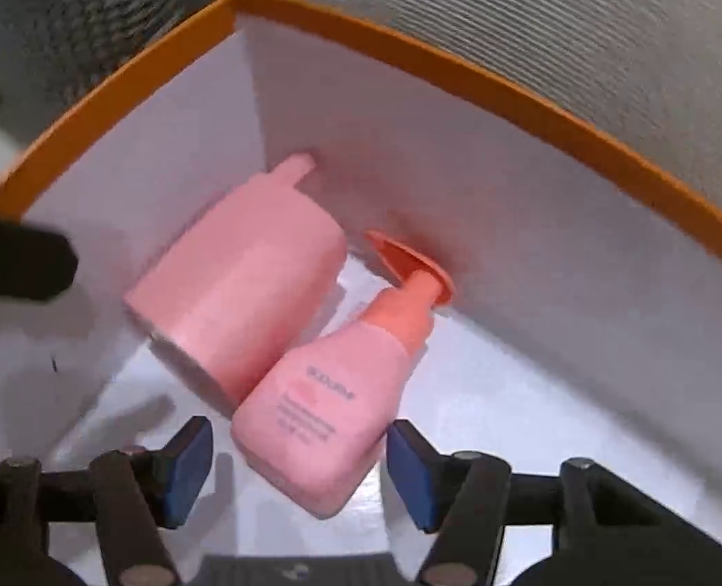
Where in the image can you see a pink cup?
[241,291]

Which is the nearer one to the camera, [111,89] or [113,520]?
[113,520]

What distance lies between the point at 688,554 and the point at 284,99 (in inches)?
6.38

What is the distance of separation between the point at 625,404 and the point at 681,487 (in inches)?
1.57

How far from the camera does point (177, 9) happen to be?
0.190m

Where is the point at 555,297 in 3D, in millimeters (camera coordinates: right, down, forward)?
(60, 1, 153)

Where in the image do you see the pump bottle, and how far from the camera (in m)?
(323, 415), 0.142 m

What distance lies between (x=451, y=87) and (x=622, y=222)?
2.18 inches

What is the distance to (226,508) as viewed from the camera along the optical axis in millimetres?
158

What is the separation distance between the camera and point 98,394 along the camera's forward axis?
17.4 centimetres

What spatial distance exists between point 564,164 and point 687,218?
0.111 feet

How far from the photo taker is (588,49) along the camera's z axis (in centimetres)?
12.1

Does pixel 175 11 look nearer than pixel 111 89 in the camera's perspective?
No

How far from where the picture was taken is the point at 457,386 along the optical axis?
0.170 meters

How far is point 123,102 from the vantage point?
12.6 cm

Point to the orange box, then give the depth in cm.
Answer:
[550, 120], 11.5 cm

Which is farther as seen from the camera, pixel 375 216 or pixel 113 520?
pixel 375 216

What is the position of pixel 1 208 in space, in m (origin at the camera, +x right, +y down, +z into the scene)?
(-0.089, -0.022, 0.107)

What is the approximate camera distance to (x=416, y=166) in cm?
15.4

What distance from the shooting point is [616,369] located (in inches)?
6.07
